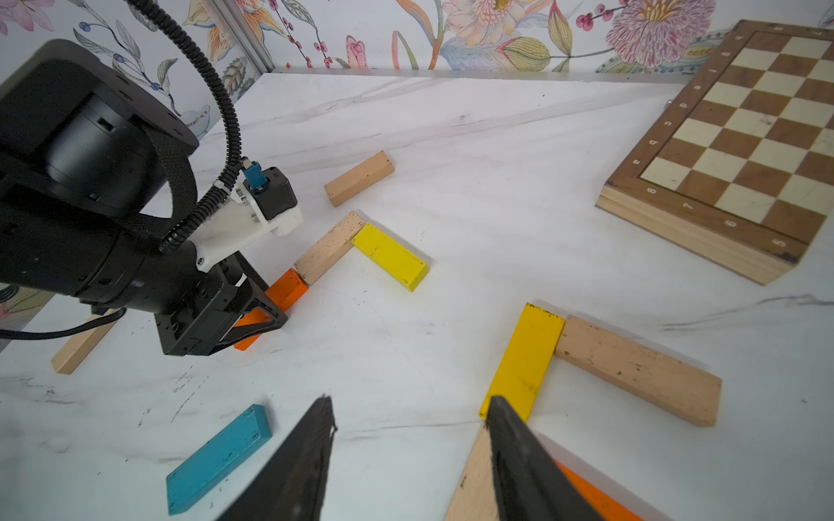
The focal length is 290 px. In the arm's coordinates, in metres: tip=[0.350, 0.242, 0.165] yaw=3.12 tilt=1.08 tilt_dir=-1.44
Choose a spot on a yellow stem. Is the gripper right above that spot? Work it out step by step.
Yellow stem: pixel (526, 361)
Going straight down, the gripper lands at: (464, 441)
Gap right in the image ≈ 0.052 m
Gap up in the image ≈ 0.047 m
Image right, in the arm's axes = (cos(yaw), sin(yaw)) = (cos(3.12), sin(3.12)) = (-1.000, 0.022)
Image up, in the arm's axes = (-sin(yaw), cos(yaw)) = (-0.022, -1.000)
Move = gap right · image right + gap up · image up = 0.052 · (-1.000, 0.022) + 0.047 · (-0.022, -1.000) = (-0.053, -0.046) m
New position = tip + move = (0.350, 0.242) + (-0.053, -0.046) = (0.297, 0.196) m
Length of the move = √((-0.053)² + (-0.046)²) = 0.070 m
Lined up (within 0.02 m)? 0.070 ≥ 0.02, so no
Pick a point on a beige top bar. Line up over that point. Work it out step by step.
Beige top bar: pixel (636, 370)
Going straight down, the gripper lands at: (464, 441)
Gap right in the image ≈ 0.120 m
Gap up in the image ≈ 0.038 m
Image right, in the arm's axes = (cos(yaw), sin(yaw)) = (cos(3.12), sin(3.12)) = (-1.000, 0.022)
Image up, in the arm's axes = (-sin(yaw), cos(yaw)) = (-0.022, -1.000)
Move = gap right · image right + gap up · image up = 0.120 · (-1.000, 0.022) + 0.038 · (-0.022, -1.000) = (-0.121, -0.035) m
New position = tip + move = (0.350, 0.242) + (-0.121, -0.035) = (0.229, 0.207) m
Length of the move = √((-0.121)² + (-0.035)²) = 0.126 m
Lined up already (within 0.02 m)? 0.126 ≥ 0.02, so no
